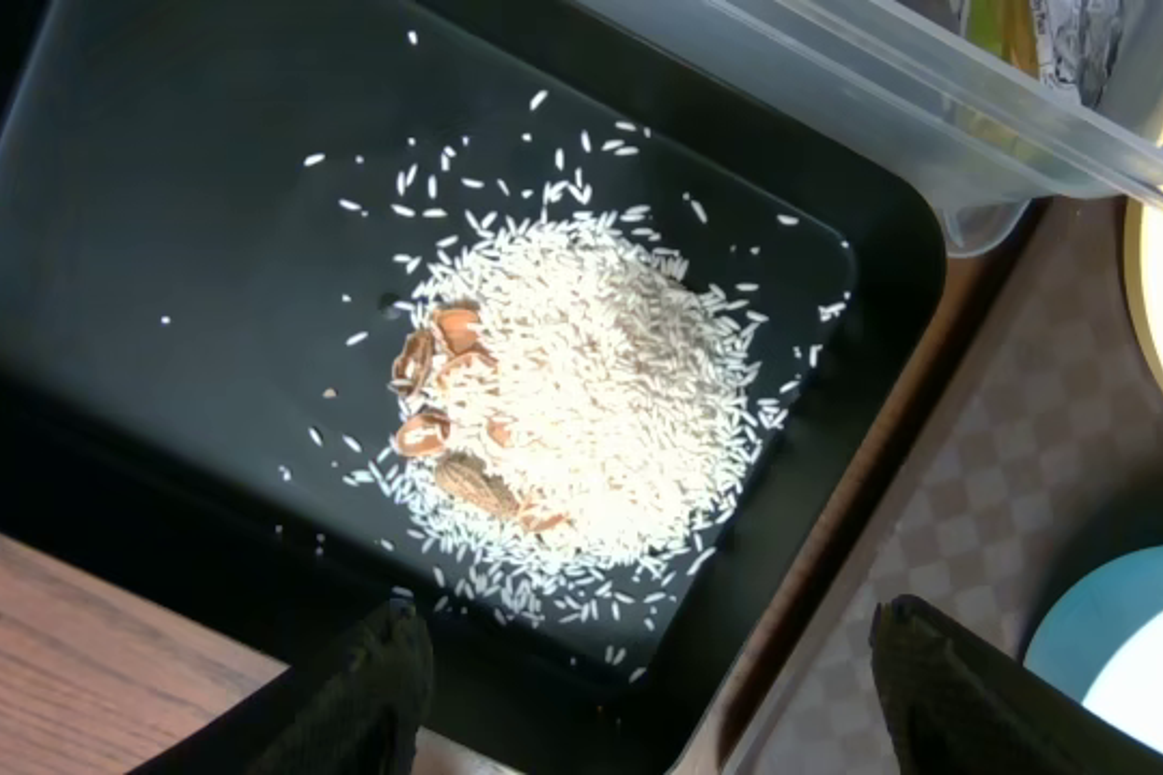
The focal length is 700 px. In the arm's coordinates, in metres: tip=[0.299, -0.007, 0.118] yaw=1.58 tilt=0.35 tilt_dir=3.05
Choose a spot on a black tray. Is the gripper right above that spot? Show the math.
Black tray: pixel (153, 214)
Spot straight below the gripper: (627, 456)
Error right in the picture ≈ -0.143 m
Error up in the picture ≈ 0.071 m
Picture right, in the arm's axes = (cos(yaw), sin(yaw)) = (cos(1.58), sin(1.58)) = (-0.009, 1.000)
Picture up, in the arm's axes = (-sin(yaw), cos(yaw)) = (-1.000, -0.009)
Move = error right × picture right + error up × picture up = -0.143 × (-0.009, 1.000) + 0.071 × (-1.000, -0.009) = (-0.070, -0.144) m
Goal = tip + move = (0.299, -0.007) + (-0.070, -0.144) = (0.229, -0.151) m
Length of the move = √((-0.070)² + (-0.144)²) = 0.160 m
Lined up (within 0.02 m)? 0.160 ≥ 0.02, so no
